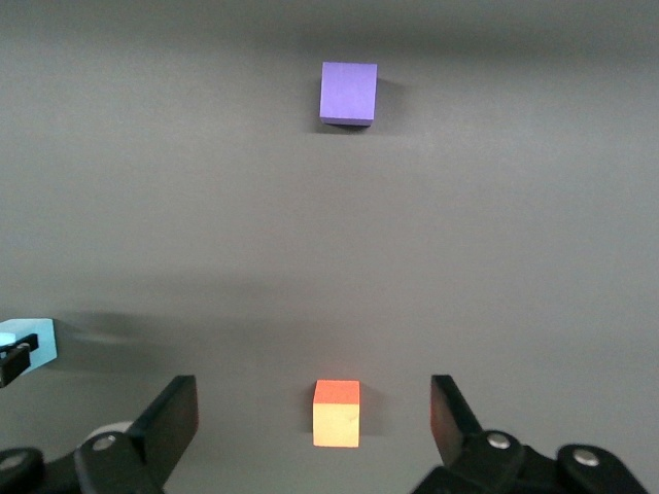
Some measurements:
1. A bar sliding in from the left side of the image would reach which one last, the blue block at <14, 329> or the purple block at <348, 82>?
The purple block
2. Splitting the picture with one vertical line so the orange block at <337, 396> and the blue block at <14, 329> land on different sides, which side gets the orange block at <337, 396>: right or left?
Right
